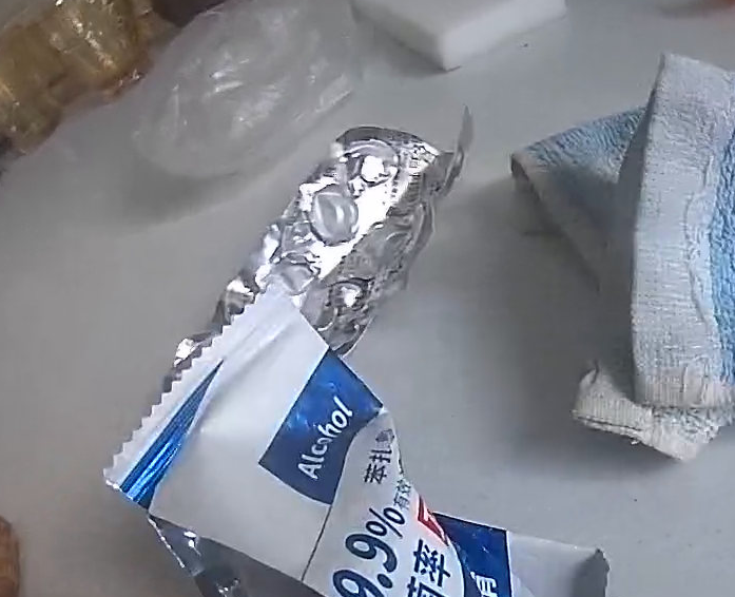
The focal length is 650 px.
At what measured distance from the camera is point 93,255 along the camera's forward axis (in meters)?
0.301

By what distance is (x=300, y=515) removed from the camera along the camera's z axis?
103 millimetres

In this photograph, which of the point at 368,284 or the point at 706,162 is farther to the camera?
the point at 368,284

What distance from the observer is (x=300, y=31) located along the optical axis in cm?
27.3

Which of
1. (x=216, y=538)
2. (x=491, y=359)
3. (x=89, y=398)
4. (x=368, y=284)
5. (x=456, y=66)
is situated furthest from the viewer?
(x=456, y=66)

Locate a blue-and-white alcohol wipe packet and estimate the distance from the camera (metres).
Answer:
[344,506], 0.106 metres

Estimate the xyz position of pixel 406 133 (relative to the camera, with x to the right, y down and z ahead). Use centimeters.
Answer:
(1.1, -5.8, 22.4)

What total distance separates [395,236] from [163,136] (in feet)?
0.436

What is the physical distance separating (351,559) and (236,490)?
23mm

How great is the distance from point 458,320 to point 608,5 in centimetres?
17.6

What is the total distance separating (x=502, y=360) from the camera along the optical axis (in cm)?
16.2

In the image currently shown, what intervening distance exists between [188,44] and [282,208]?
0.413 ft

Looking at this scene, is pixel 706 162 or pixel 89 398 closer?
pixel 706 162

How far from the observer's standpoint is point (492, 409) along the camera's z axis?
154 millimetres

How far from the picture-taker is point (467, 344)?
0.169 metres

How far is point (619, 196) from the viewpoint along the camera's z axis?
0.137 meters

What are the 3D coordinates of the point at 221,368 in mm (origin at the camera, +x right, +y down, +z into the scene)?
(-28, 12, 122)

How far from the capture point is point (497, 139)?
0.717ft
